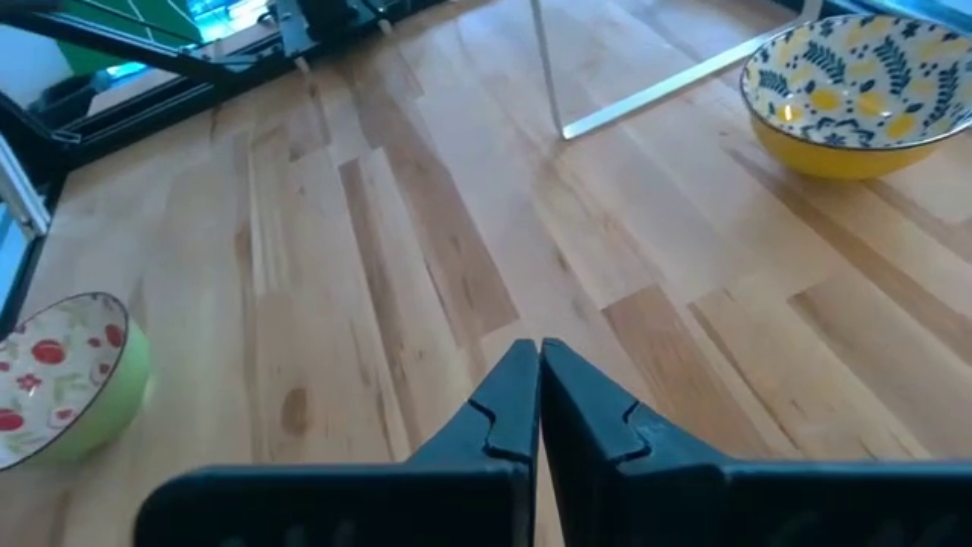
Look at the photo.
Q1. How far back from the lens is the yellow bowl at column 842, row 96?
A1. 31.9 cm

